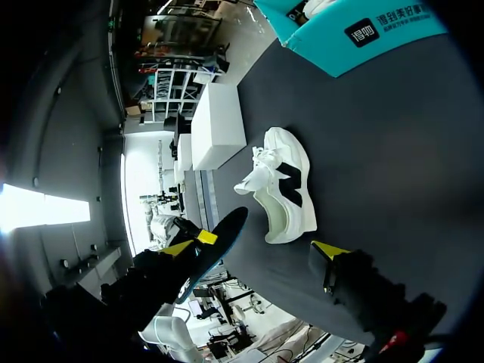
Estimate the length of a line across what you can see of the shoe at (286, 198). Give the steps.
Physical size ≈ 23.8 cm
Opposite edges: (256, 148), (306, 231)
Apparent size = √((306 - 256)² + (231 - 148)²) = 97 px
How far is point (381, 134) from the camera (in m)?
0.203
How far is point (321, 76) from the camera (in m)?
0.285
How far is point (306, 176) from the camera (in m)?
0.359
